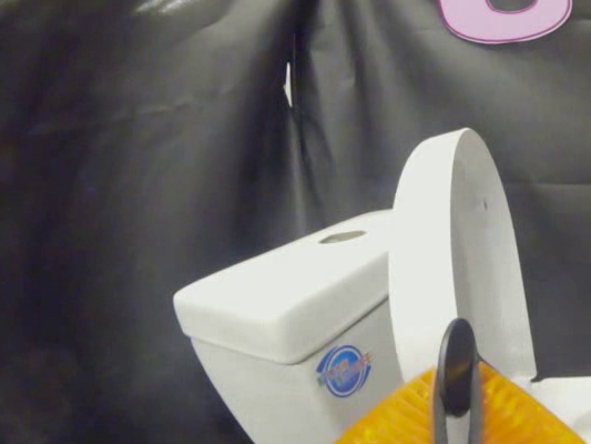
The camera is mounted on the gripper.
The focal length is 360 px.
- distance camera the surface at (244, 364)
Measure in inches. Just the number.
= 8.6
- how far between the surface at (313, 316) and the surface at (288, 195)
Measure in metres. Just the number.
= 0.460
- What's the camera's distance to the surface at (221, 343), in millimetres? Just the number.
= 222
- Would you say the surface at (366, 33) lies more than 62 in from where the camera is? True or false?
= False
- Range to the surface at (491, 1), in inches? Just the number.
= 21.0
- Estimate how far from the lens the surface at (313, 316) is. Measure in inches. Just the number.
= 7.8
